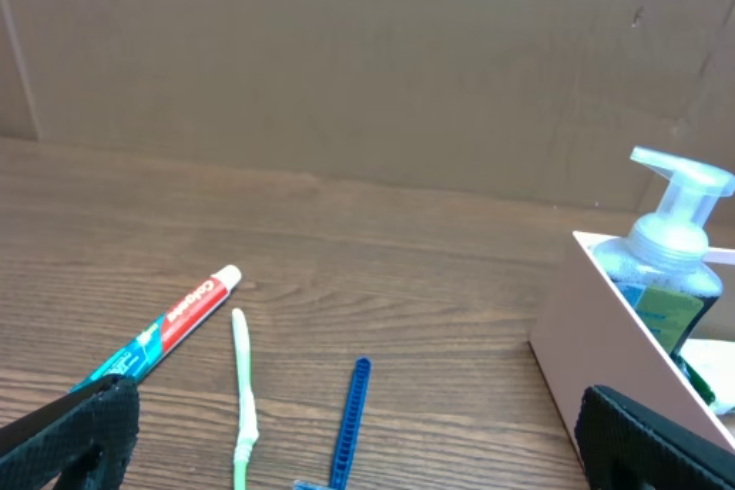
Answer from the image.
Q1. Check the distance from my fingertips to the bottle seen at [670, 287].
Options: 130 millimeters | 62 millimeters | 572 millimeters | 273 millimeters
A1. 273 millimeters

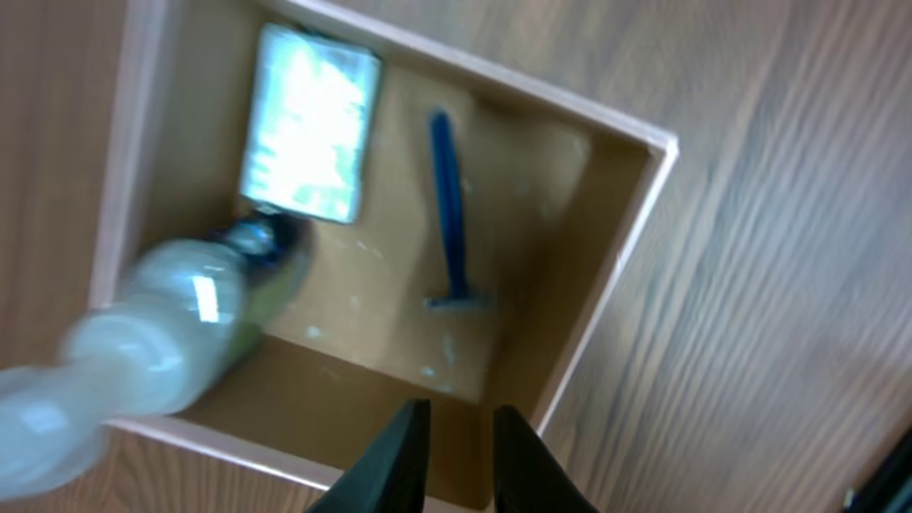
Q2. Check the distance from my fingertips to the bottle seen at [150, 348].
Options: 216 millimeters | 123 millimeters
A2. 123 millimeters

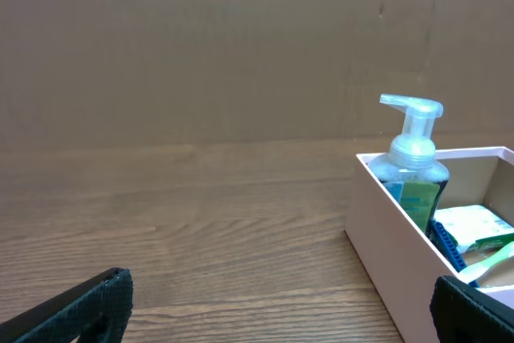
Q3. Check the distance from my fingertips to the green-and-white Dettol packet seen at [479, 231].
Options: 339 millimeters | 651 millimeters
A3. 339 millimeters

